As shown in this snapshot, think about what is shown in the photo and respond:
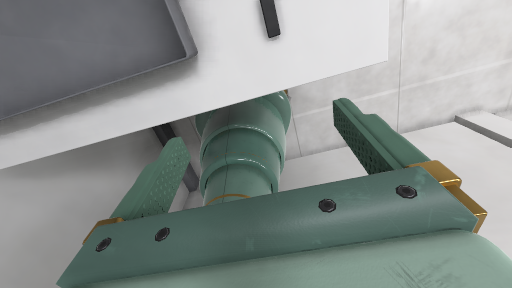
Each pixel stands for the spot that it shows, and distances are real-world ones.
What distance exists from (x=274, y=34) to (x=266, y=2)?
0.039m

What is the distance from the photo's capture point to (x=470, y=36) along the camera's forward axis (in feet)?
3.348

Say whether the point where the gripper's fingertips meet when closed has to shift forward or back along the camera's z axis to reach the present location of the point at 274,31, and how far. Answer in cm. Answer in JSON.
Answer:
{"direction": "forward", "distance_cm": 13.6}

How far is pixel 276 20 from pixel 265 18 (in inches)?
0.60

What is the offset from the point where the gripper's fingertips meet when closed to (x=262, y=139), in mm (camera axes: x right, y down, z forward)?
(21, -5, 517)

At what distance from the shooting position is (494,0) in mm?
949

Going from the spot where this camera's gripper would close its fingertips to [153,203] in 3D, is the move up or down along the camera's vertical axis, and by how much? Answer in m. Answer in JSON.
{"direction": "down", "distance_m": 0.041}

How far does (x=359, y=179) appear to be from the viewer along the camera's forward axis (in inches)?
2.45

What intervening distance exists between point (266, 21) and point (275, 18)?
0.013m

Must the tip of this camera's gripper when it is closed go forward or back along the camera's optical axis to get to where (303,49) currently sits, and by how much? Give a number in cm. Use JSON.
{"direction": "forward", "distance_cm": 15.4}

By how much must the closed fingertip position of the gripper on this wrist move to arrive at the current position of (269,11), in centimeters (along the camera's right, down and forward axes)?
(1.8, -16.8, 12.5)

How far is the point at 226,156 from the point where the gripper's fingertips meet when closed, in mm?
433

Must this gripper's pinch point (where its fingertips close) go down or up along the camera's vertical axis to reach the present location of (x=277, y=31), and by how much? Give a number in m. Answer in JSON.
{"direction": "up", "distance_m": 0.147}

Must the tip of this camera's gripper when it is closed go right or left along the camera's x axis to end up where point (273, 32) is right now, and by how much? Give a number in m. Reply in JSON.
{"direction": "right", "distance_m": 0.024}

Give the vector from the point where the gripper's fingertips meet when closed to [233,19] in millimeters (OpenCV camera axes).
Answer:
(-32, -164, 136)

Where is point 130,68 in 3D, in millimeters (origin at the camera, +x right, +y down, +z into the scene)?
(-193, -116, 318)

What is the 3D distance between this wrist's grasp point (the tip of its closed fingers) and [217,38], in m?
0.213

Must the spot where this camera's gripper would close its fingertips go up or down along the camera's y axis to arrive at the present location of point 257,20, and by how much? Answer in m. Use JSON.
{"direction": "up", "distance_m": 0.163}

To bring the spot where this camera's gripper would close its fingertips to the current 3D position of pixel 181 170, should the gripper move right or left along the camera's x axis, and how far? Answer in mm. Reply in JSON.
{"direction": "left", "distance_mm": 52}

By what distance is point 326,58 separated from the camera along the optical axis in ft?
1.024
